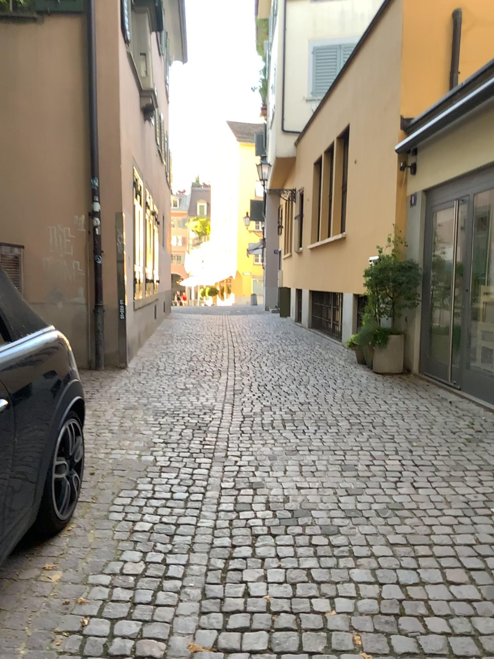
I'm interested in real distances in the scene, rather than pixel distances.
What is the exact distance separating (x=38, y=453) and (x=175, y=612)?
83cm

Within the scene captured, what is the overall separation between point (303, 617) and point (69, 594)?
944 mm

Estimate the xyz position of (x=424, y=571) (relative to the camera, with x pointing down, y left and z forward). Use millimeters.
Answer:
(1078, -773, 2369)

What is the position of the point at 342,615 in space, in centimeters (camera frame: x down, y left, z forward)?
(113, -37, 211)

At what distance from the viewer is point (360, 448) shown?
4094 mm

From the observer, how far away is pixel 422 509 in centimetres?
298

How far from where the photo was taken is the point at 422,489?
3.27 m

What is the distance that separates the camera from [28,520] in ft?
6.95

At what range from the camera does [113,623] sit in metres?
2.06

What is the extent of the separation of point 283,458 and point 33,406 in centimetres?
213

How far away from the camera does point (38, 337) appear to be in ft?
7.70

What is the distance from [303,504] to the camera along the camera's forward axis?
10.2ft

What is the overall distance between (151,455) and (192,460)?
1.03ft

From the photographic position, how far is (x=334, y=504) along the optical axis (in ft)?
10.1

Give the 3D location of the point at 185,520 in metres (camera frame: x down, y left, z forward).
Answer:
(1.05, 0.32, 2.92)

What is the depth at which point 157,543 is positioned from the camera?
8.73 ft
